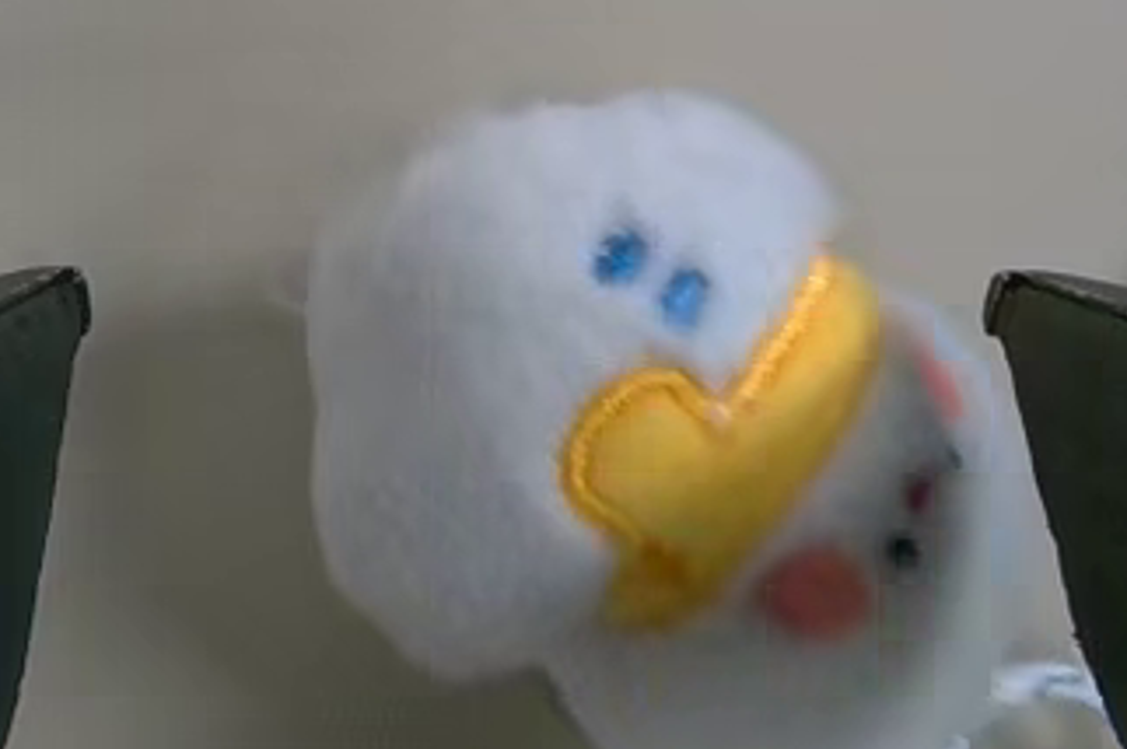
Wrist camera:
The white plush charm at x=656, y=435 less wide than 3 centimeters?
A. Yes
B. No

B.

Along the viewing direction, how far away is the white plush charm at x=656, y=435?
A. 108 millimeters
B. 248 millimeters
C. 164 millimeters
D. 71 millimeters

A.

